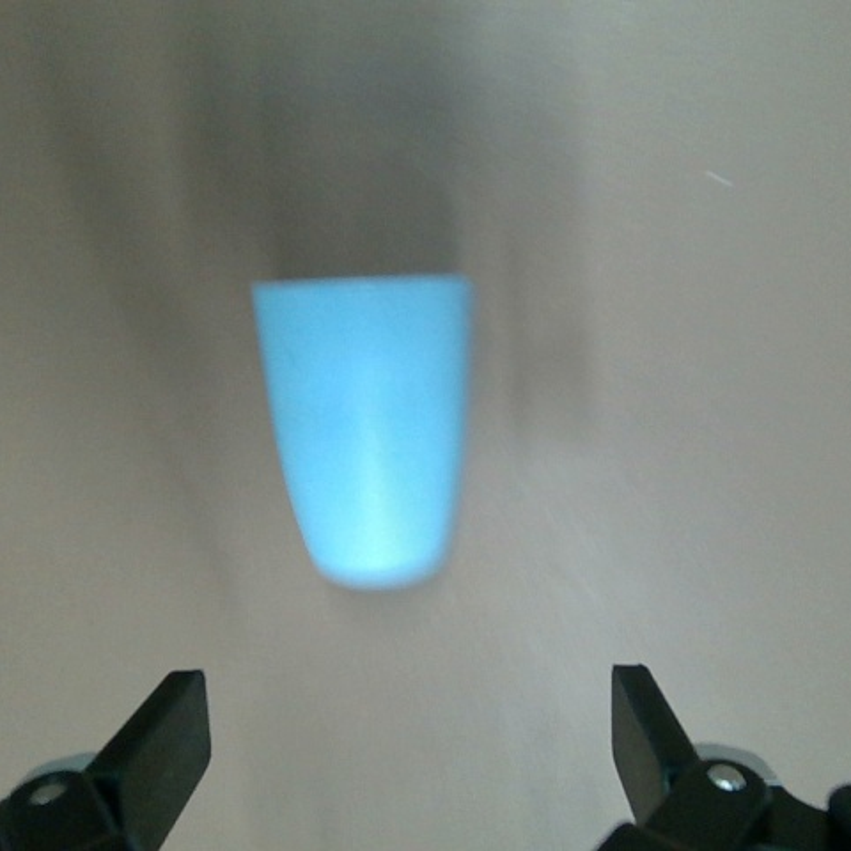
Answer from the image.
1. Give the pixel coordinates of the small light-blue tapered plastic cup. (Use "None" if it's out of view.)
(366,428)
